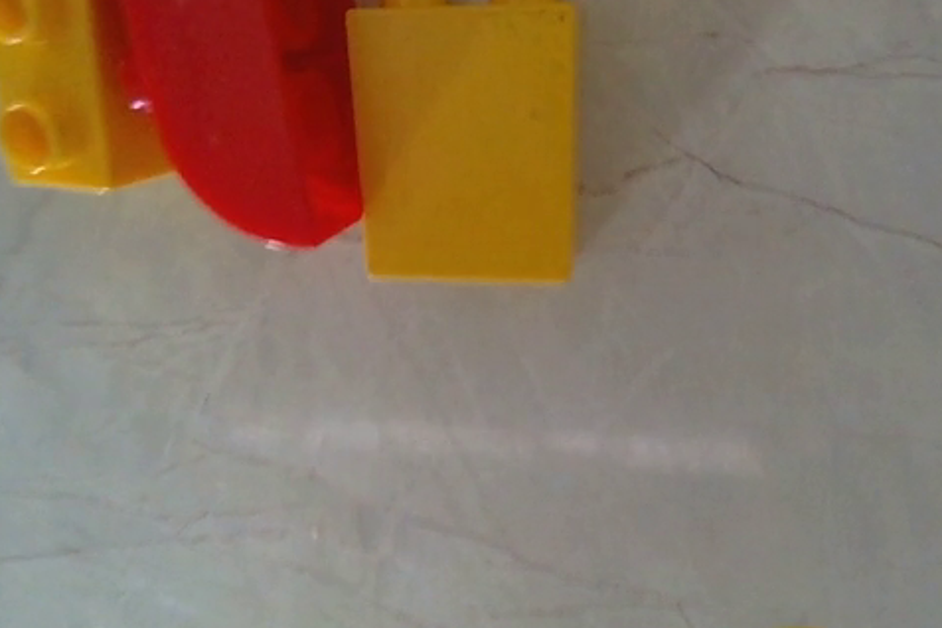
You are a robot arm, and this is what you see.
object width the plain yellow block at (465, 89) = 3.1 cm
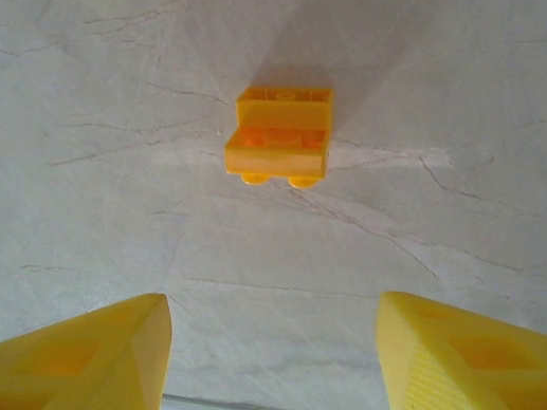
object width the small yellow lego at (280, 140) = 3.1 cm
